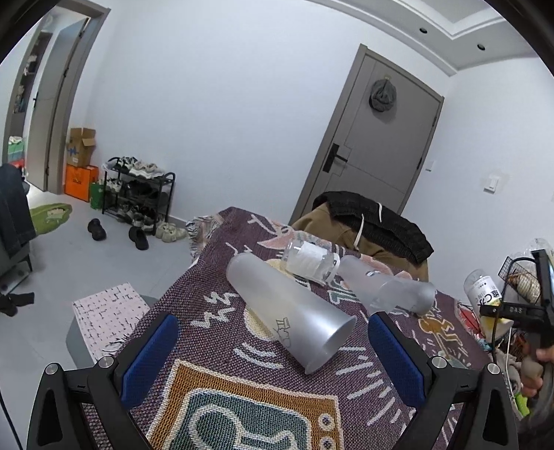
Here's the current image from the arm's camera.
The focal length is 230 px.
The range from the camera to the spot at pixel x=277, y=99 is 5.2 feet.
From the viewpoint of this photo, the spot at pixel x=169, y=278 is 4.5 feet away.
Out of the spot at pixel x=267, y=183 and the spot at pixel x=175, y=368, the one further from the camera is the spot at pixel x=267, y=183.
